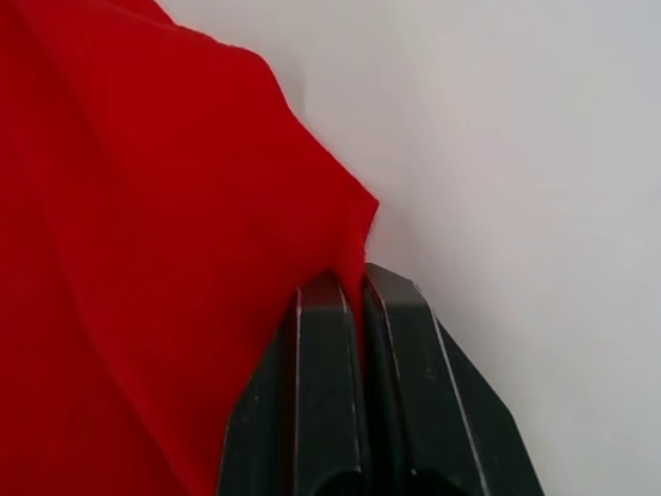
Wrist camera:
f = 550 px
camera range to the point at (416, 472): 2.2 inches
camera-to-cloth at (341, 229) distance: 4.0 inches
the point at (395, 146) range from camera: 4.4 inches
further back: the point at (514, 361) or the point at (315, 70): the point at (315, 70)
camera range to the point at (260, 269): 3.9 inches
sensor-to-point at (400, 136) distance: 4.5 inches
